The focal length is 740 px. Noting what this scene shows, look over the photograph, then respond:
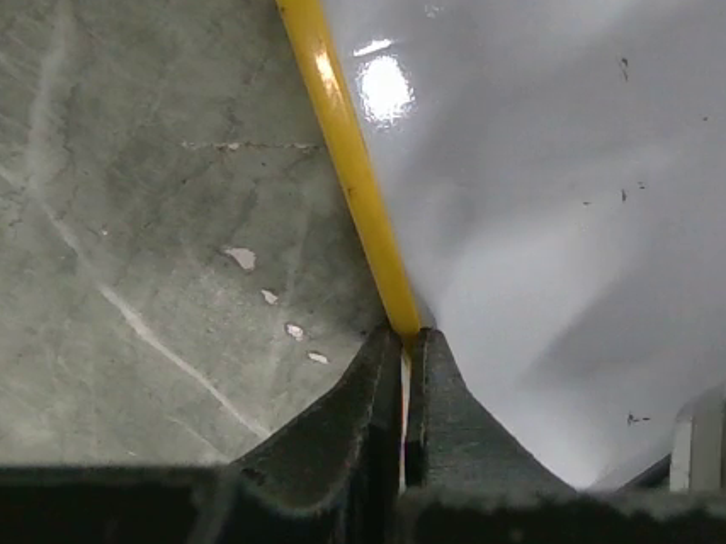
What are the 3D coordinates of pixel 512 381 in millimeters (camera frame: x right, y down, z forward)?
(35, 25, 167)

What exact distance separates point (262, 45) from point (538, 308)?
3.14 inches

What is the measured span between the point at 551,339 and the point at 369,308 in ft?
0.143

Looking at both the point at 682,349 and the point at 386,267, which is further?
the point at 682,349

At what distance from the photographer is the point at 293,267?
0.449 ft

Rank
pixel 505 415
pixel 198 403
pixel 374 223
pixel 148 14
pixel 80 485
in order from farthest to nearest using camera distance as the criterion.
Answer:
1. pixel 505 415
2. pixel 198 403
3. pixel 374 223
4. pixel 148 14
5. pixel 80 485

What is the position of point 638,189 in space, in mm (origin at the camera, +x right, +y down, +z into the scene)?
(54, -16, 139)

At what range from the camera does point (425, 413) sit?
9.7 centimetres

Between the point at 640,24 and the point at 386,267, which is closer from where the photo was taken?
the point at 640,24

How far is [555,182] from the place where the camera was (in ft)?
0.442

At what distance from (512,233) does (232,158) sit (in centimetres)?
5.5

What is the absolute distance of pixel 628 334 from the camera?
0.538 feet

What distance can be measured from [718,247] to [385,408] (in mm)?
93

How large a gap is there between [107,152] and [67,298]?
3.0cm

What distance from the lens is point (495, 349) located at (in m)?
0.160

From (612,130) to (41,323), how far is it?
0.352ft

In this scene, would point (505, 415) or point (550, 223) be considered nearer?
point (550, 223)

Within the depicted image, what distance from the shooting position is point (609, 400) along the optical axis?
0.580 feet

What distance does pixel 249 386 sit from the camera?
0.153 meters

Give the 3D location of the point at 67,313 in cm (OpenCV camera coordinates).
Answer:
(-5.1, 0.7, 13.4)

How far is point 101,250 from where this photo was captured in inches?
5.01

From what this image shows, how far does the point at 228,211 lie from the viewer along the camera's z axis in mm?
127

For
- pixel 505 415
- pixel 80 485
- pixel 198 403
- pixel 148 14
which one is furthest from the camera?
pixel 505 415
